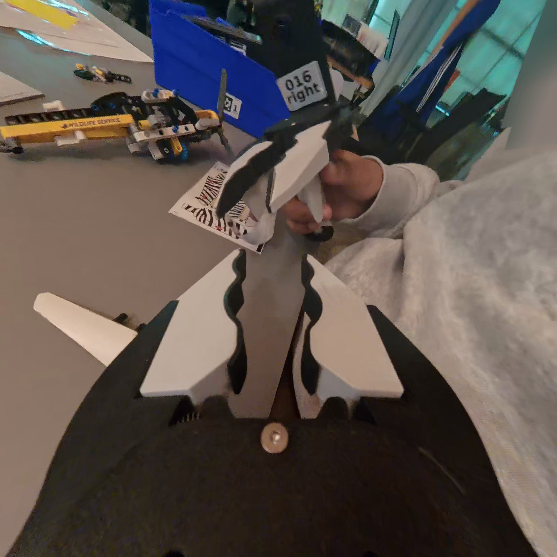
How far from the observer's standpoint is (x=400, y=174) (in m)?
0.250

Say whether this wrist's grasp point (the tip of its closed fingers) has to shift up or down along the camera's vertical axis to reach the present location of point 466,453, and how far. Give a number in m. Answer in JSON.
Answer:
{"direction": "down", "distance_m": 0.053}

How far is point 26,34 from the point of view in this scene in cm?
33.2

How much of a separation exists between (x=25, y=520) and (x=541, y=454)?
231 millimetres

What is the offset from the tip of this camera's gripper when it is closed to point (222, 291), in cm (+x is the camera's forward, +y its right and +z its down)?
(-5.3, -2.4, 2.0)

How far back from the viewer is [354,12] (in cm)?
482.0

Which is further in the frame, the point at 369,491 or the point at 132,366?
the point at 132,366

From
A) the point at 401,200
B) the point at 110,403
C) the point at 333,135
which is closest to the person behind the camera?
the point at 110,403

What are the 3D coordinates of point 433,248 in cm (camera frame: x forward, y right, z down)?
(18.6, 12.4, -2.4)

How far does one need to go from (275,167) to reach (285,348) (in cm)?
14.3

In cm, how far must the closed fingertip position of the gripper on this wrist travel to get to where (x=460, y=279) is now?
12.6

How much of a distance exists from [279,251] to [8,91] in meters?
0.333

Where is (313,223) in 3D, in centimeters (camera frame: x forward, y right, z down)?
(26.2, 3.9, -6.1)

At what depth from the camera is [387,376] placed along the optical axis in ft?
0.219

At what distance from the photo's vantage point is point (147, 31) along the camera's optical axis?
7.192 ft

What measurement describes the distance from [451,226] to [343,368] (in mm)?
180

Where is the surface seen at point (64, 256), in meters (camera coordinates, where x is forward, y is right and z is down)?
(0.174, -0.159, -0.017)

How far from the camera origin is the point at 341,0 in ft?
15.394

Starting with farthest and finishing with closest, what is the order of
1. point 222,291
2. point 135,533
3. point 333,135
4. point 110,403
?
1. point 333,135
2. point 222,291
3. point 110,403
4. point 135,533

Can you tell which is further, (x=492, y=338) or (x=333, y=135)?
(x=333, y=135)

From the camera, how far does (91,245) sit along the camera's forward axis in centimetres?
18.7

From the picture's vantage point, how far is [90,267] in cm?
17.7

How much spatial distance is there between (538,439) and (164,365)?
0.166m

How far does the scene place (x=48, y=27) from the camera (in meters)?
0.373

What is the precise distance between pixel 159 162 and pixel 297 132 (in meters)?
0.184

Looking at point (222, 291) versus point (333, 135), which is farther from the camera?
point (333, 135)

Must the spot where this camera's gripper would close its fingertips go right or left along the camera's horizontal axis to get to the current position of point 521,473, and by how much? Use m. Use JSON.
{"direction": "right", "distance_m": 0.114}
